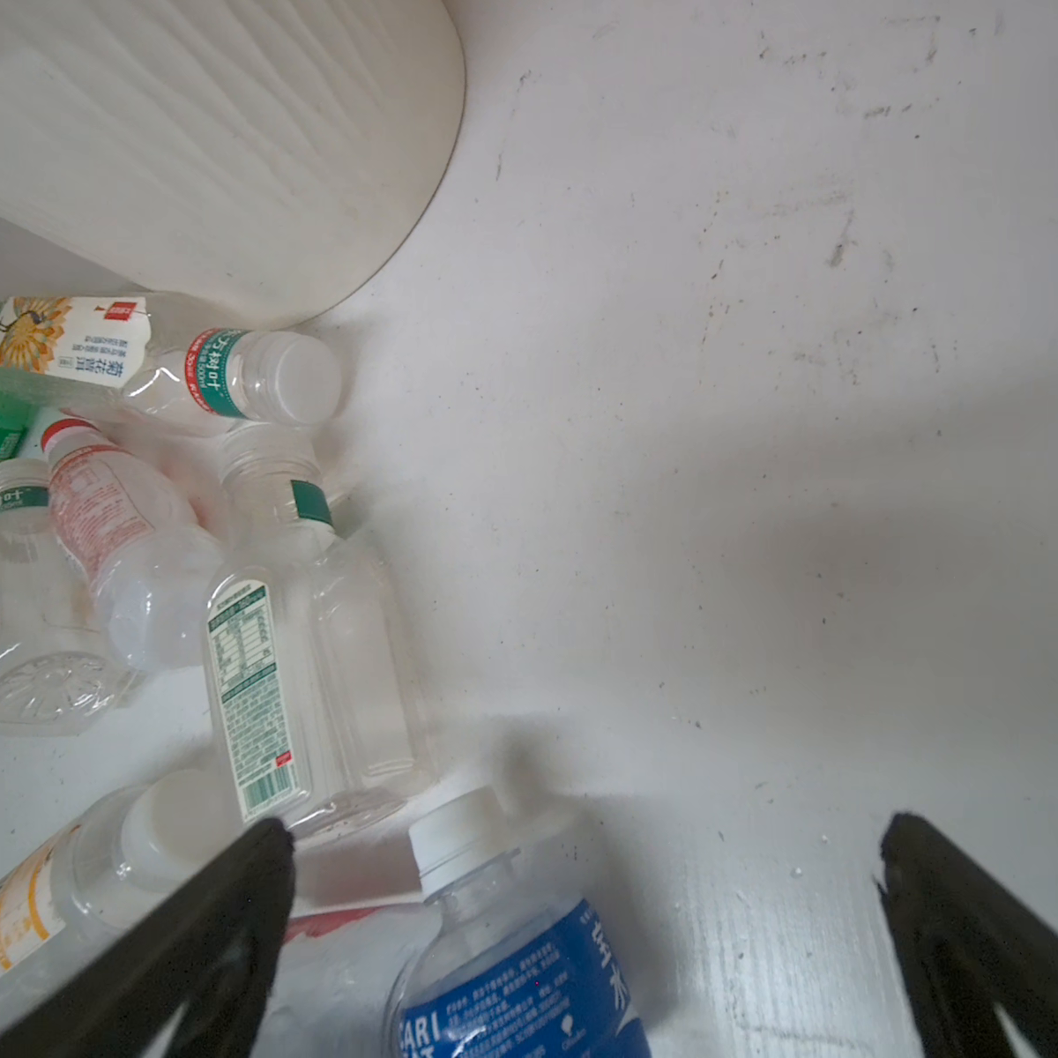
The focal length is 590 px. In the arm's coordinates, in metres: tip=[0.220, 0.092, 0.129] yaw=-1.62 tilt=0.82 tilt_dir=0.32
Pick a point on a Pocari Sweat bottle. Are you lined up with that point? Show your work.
Pocari Sweat bottle: at (518, 986)
Spot straight below the gripper: (710, 772)
Error right in the picture ≈ -0.045 m
Error up in the picture ≈ -0.046 m
Picture right, in the arm's axes = (cos(yaw), sin(yaw)) = (cos(-1.62), sin(-1.62)) = (-0.049, -0.999)
Picture up, in the arm's axes = (-sin(yaw), cos(yaw)) = (0.999, -0.049)
Move = error right × picture right + error up × picture up = -0.045 × (-0.049, -0.999) + (-0.046) × (0.999, -0.049) = (-0.044, 0.047) m
New position = tip + move = (0.220, 0.092) + (-0.044, 0.047) = (0.176, 0.139) m
Distance to move = √((-0.044)² + 0.047²) = 0.064 m
Lined up (within 0.02 m)? 0.064 ≥ 0.02, so no
